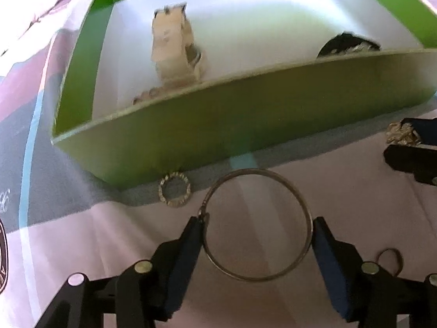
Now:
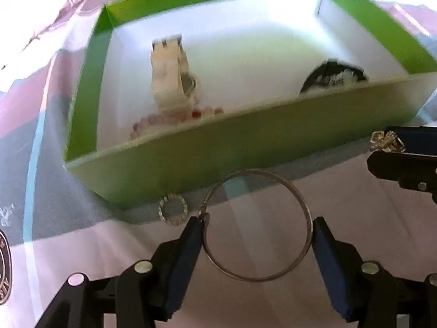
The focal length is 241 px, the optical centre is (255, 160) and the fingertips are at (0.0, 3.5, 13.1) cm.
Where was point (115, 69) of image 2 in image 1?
[116, 44]
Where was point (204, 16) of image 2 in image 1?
out of view
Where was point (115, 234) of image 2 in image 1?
[112, 217]
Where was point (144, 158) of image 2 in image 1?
[141, 128]
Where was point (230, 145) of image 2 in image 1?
[239, 115]
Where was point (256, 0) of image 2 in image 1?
out of view
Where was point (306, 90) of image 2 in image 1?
[321, 61]
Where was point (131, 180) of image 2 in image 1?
[128, 156]
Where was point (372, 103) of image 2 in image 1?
[390, 75]
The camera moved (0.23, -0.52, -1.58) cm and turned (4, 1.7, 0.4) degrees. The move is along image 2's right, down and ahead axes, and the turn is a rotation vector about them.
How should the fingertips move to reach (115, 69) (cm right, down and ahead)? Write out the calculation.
In image 1: (116, 44)
Lens distortion: too large to triangulate
Depth by eye ~ 20.6 cm
Right of the camera ~ -14.5 cm
Down from the camera ~ -9.5 cm
Offset = (right, down, depth) - fingertips = (-14.5, -9.5, 20.6) - (0.0, 3.5, 13.1) = (-14.5, -13.0, 7.5) cm
Is that point where the fingertips would close? no
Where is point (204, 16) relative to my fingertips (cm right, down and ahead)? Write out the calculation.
In image 1: out of view, so can't triangulate
Depth by eye ~ 24.0 cm
Right of the camera ~ -6.0 cm
Down from the camera ~ -16.8 cm
Offset = (right, down, depth) - fingertips = (-6.0, -16.8, 24.0) - (0.0, 3.5, 13.1) = (-6.0, -20.3, 10.9) cm
Is that point where the fingertips would close? no
